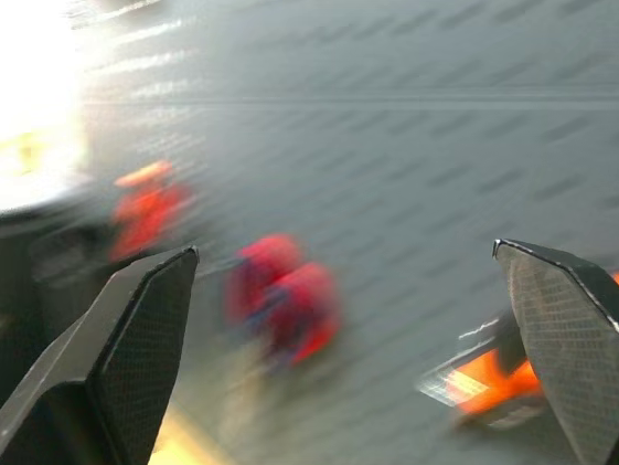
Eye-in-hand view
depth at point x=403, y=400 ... 281 mm.
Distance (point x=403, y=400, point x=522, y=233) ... 139 mm.
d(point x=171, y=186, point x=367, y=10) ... 284 mm.
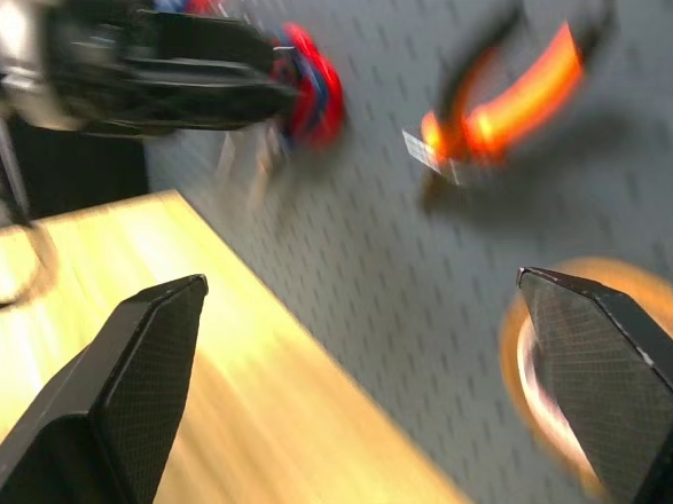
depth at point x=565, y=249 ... 229 mm.
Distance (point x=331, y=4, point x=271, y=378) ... 312 mm.
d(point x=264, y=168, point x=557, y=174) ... 279 mm.
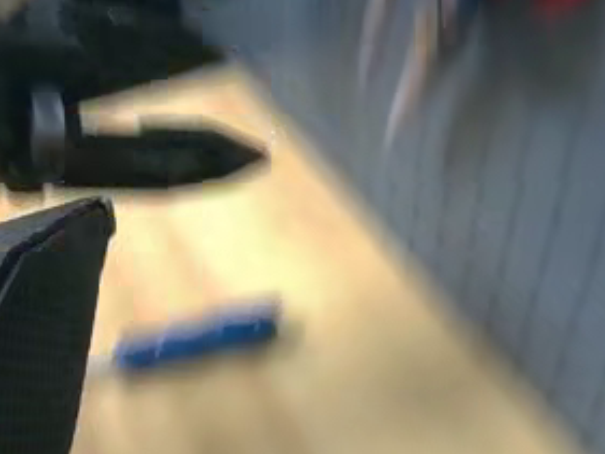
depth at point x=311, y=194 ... 529 mm.
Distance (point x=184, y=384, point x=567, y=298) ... 190 mm.
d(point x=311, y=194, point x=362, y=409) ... 161 mm.
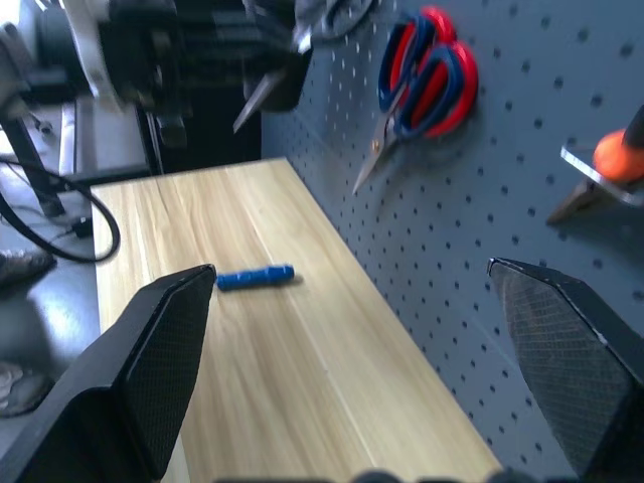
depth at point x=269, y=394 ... 354 mm.
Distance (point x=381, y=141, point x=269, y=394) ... 242 mm.
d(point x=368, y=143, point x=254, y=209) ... 211 mm.
